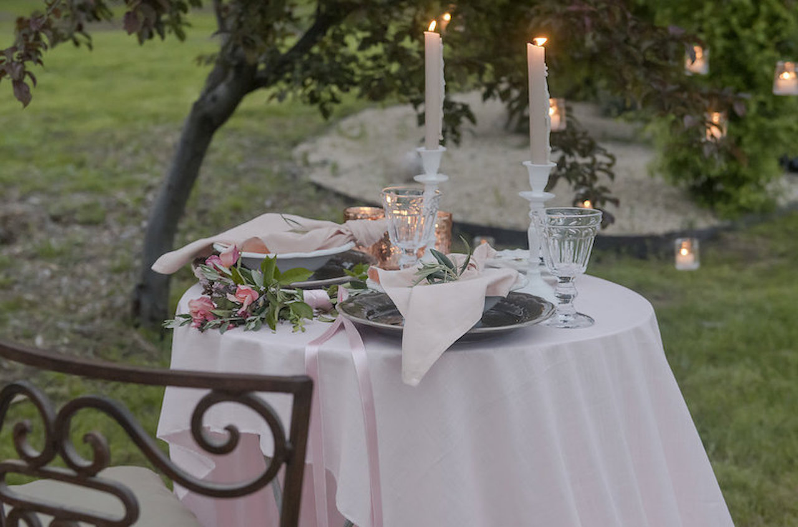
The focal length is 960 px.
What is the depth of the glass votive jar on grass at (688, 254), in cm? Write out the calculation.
Opposite edges: (687, 237), (687, 270)
Actual size ≈ 20.2 cm
Apparent size = 270 − 237 = 33 px
Distance = focal length × actual size ÷ apparent size = 960 × 20.2 ÷ 33 = 587.6 cm
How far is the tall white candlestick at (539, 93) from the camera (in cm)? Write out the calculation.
Opposite edges: (537, 37), (540, 164)
Actual size ≈ 25.5 cm
Apparent size = √((540 − 537)² + (164 − 37)²) = 127 px
Distance = focal length × actual size ÷ apparent size = 960 × 25.5 ÷ 127 = 192.8 cm
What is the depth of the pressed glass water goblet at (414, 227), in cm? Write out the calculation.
Opposite edges: (411, 186), (411, 266)
Actual size ≈ 16.5 cm
Apparent size = 266 − 186 = 80 px
Distance = focal length × actual size ÷ apparent size = 960 × 16.5 ÷ 80 = 198.0 cm
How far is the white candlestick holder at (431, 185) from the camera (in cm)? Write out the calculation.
Opposite edges: (428, 148), (435, 248)
Actual size ≈ 22.5 cm
Apparent size = √((435 − 428)² + (248 − 148)²) = 100 px
Distance = focal length × actual size ÷ apparent size = 960 × 22.5 ÷ 100 = 216.0 cm
